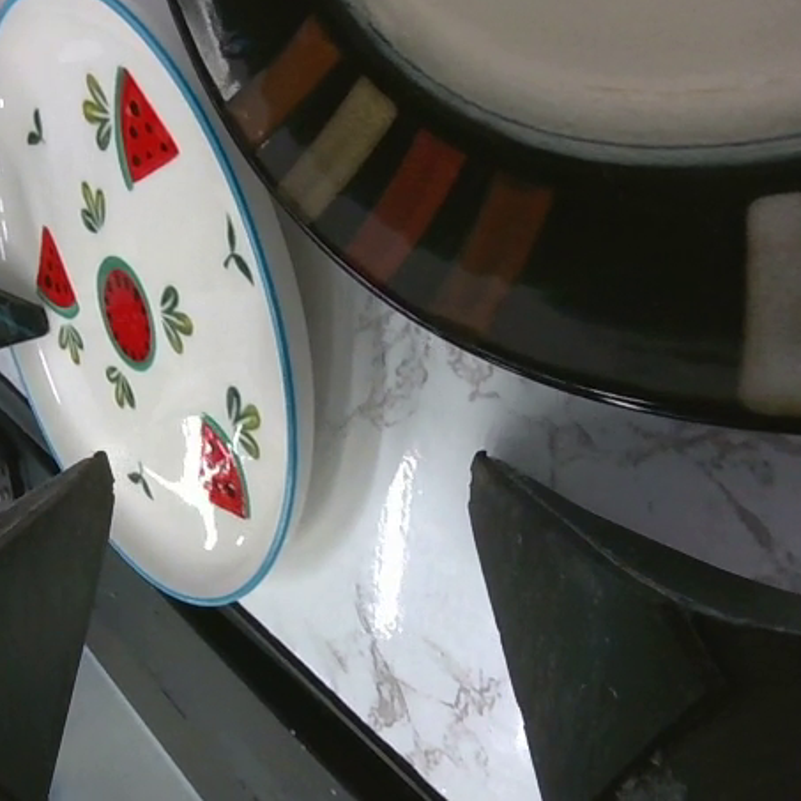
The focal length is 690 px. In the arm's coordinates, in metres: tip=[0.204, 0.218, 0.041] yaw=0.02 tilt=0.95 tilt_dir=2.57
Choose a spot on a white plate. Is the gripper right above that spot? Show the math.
White plate: pixel (147, 253)
Going straight down, the gripper lands at: (397, 427)
Offset right in the picture ≈ -0.101 m
Offset up in the picture ≈ 0.028 m
Picture right, in the arm's axes = (cos(yaw), sin(yaw)) = (cos(0.02), sin(0.02)) = (1.000, 0.020)
Picture up, in the arm's axes = (-sin(yaw), cos(yaw)) = (-0.020, 1.000)
Move = offset right × picture right + offset up × picture up = -0.101 × (1.000, 0.020) + 0.028 × (-0.020, 1.000) = (-0.102, 0.026) m
New position = tip + move = (0.204, 0.218) + (-0.102, 0.026) = (0.102, 0.244) m
Distance to move = √((-0.102)² + 0.026²) = 0.105 m
Lined up (within 0.02 m)? 0.105 ≥ 0.02, so no
